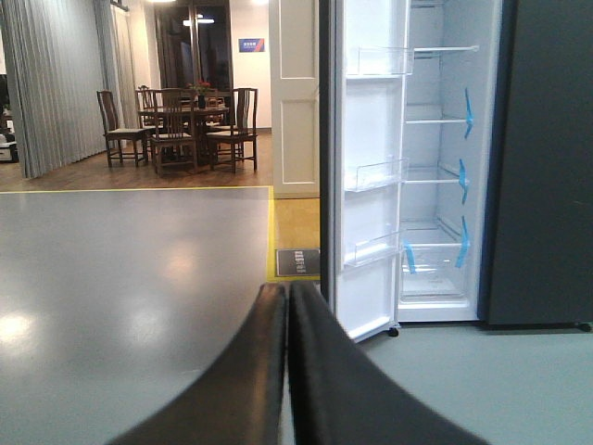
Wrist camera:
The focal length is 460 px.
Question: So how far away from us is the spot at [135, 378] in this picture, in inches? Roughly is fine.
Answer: Its depth is about 62 in.

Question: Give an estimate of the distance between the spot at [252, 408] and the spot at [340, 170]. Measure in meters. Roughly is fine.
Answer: About 1.45 m, straight-line.

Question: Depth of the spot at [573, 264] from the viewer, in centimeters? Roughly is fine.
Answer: Its depth is about 183 cm.

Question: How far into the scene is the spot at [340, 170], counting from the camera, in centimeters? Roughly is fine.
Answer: The spot at [340, 170] sits about 150 cm away.

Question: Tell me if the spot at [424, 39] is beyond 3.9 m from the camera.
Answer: no

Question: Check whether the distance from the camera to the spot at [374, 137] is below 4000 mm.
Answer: yes

